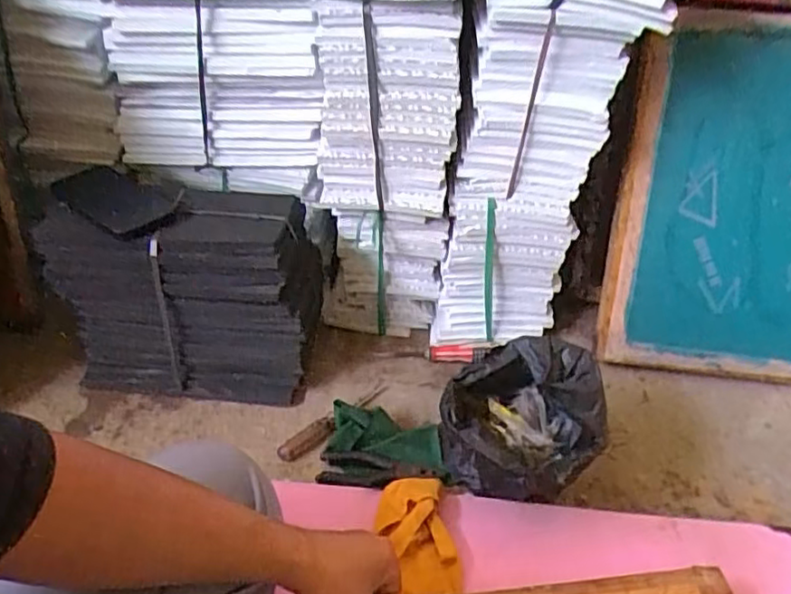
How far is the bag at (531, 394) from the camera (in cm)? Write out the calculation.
Edge pixels: (439, 414), (606, 414)
Actual size ≈ 19.4 cm
Size in pixels = 606 - 439 = 167 px
Focal length ≈ 630 px
Distance = focal length × actual size / size in pixels = 630 × 19.4 / 167 = 73.2 cm
